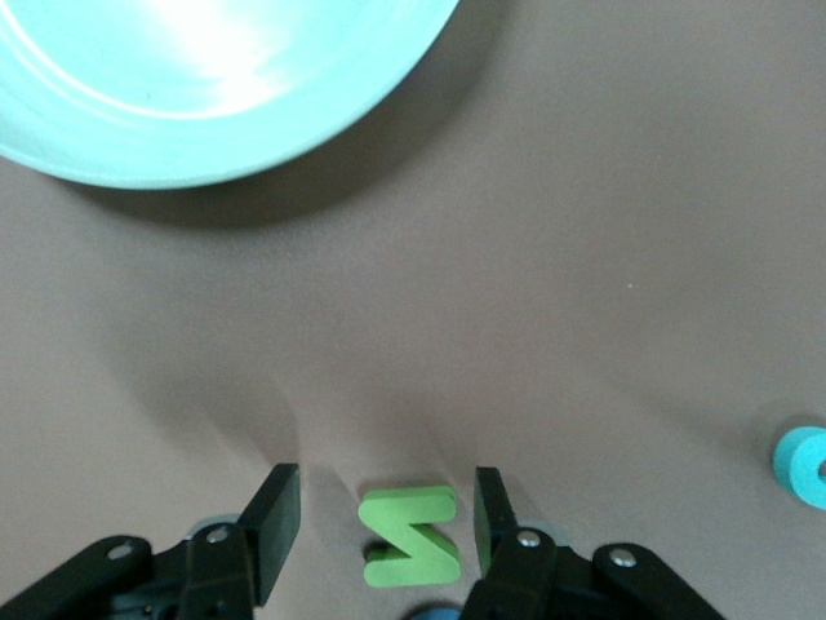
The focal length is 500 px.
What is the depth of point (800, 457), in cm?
15.7
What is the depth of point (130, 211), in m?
0.168
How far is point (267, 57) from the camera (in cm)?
16.2
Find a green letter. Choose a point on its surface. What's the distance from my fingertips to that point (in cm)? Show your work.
Where the fingertips would meet: pixel (385, 504), depth ≈ 16.4 cm
Green letter: pixel (409, 536), depth ≈ 16.2 cm
Forward = object depth - fingertip depth = 16.2 - 16.4 = -0.2 cm
Right of the fingertips ≈ 0.8 cm
Down from the fingertips ≈ 1.0 cm
Straight-line distance = √(forward² + right² + down²) = √((-0.2)² + 0.8² + 1.0²) = 1.3 cm
